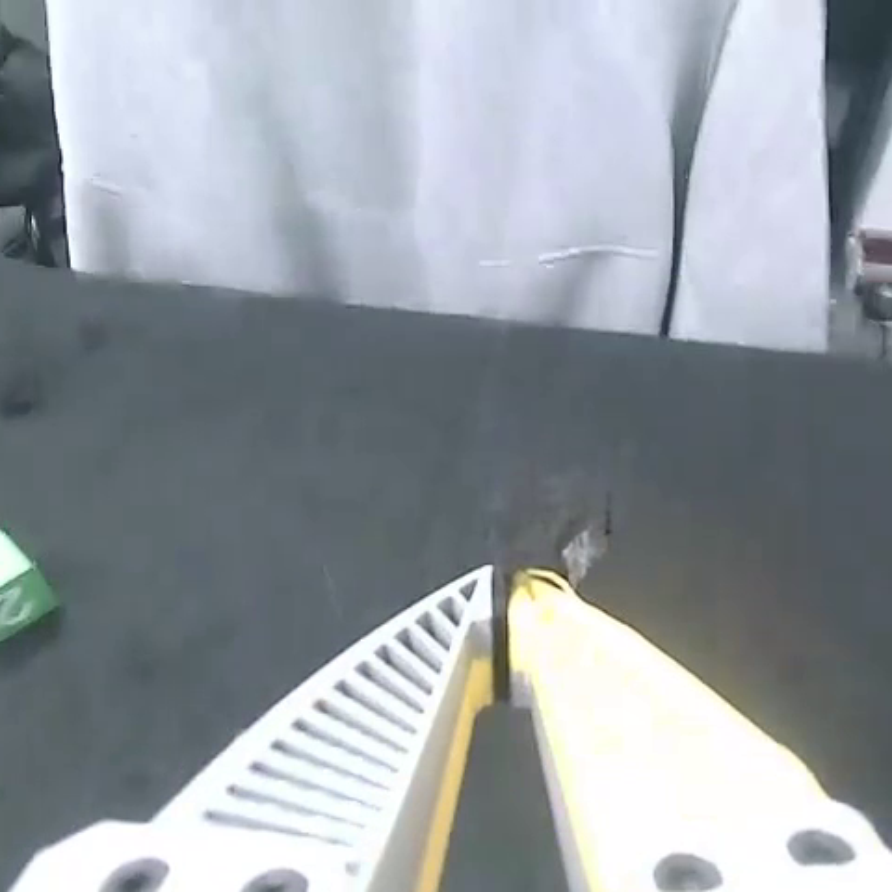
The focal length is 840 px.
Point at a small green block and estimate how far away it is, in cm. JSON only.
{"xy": [8, 591], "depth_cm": 37.4}
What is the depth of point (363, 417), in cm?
47.7
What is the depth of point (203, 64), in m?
0.62
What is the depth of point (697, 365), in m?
0.50
